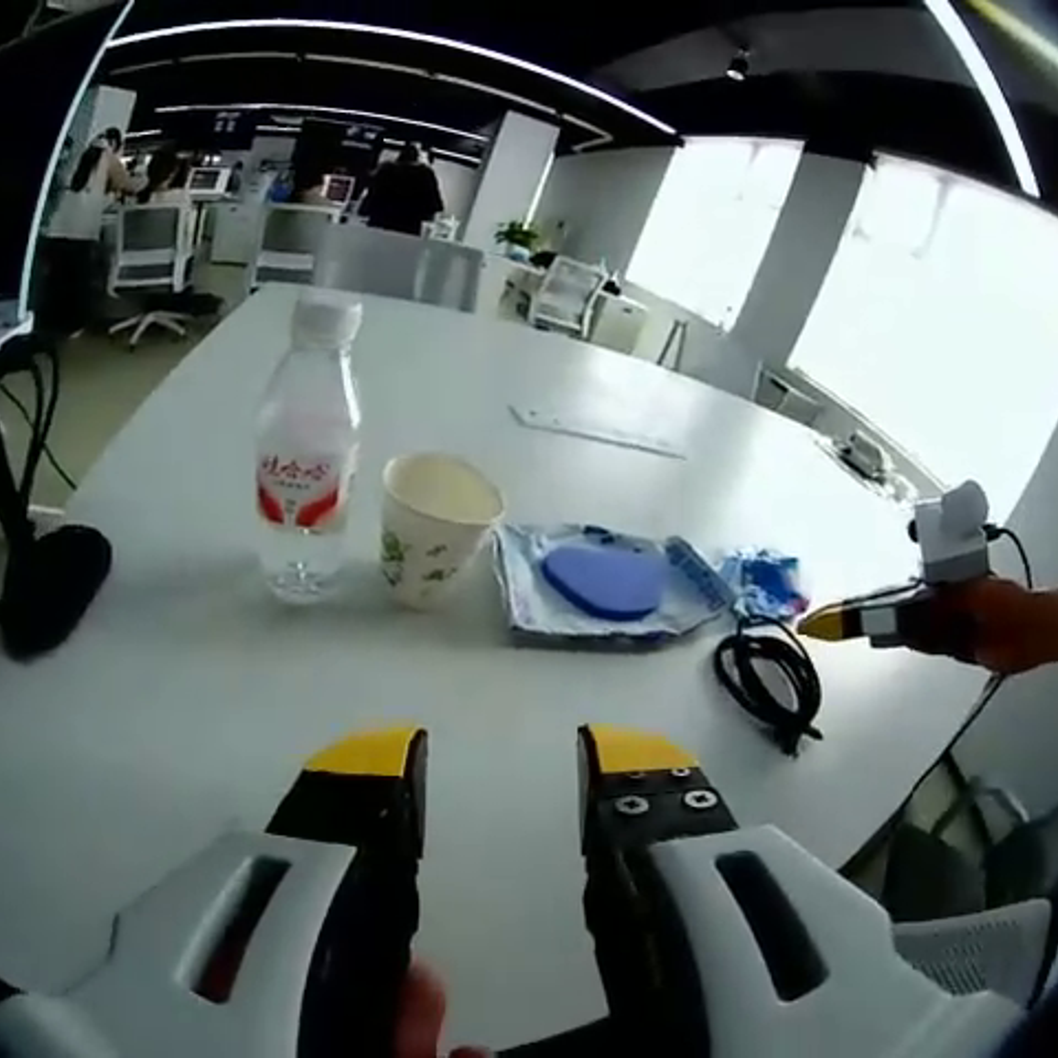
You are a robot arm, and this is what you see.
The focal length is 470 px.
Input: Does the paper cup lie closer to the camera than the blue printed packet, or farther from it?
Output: Closer
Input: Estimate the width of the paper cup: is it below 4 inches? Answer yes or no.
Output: Yes
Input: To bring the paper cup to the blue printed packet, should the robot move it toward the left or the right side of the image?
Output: Right
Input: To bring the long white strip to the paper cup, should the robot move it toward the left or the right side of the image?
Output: Left
